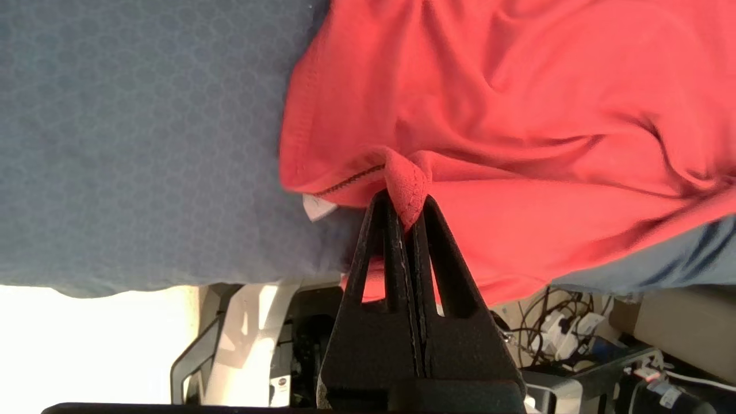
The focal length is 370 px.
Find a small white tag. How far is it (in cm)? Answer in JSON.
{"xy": [318, 207], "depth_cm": 19.3}
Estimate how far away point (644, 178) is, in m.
0.31
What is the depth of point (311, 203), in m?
0.19
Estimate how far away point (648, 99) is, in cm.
27.5
